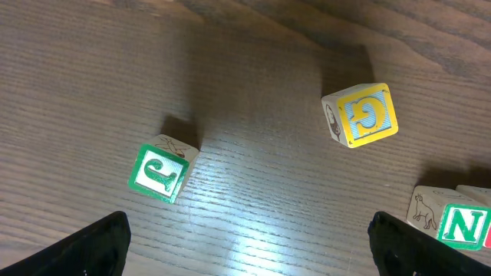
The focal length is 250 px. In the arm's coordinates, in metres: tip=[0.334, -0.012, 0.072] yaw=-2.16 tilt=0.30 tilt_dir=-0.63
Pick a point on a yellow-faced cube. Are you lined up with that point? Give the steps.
Yellow-faced cube: pixel (358, 106)
Where the gripper would land: (244, 168)
Gap right in the picture ≈ 0.063 m
Gap up in the picture ≈ 0.046 m
Picture right, in the arm's axes = (cos(yaw), sin(yaw)) = (cos(-2.16), sin(-2.16)) = (-0.556, -0.831)
Picture up, in the arm's axes = (-sin(yaw), cos(yaw)) = (0.831, -0.556)
Move = gap right · picture right + gap up · picture up = 0.063 · (-0.556, -0.831) + 0.046 · (0.831, -0.556) = (0.003, -0.078) m
Goal = tip + move = (0.334, -0.012) + (0.003, -0.078) = (0.337, -0.090) m
Length of the move = √(0.003² + (-0.078)²) = 0.078 m
Lined up (within 0.02 m)? 0.078 ≥ 0.02, so no
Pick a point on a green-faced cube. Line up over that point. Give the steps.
Green-faced cube: pixel (166, 159)
Where the gripper would land: (244, 168)
Gap right in the picture ≈ -0.045 m
Gap up in the picture ≈ 0.013 m
Picture right, in the arm's axes = (cos(yaw), sin(yaw)) = (cos(-2.16), sin(-2.16)) = (-0.556, -0.831)
Picture up, in the arm's axes = (-sin(yaw), cos(yaw)) = (0.831, -0.556)
Move = gap right · picture right + gap up · picture up = -0.045 · (-0.556, -0.831) + 0.013 · (0.831, -0.556) = (0.036, 0.030) m
Goal = tip + move = (0.334, -0.012) + (0.036, 0.030) = (0.370, 0.018) m
Length of the move = √(0.036² + 0.030²) = 0.047 m
Lined up before moving (within 0.02 m)? 0.047 ≥ 0.02, so no
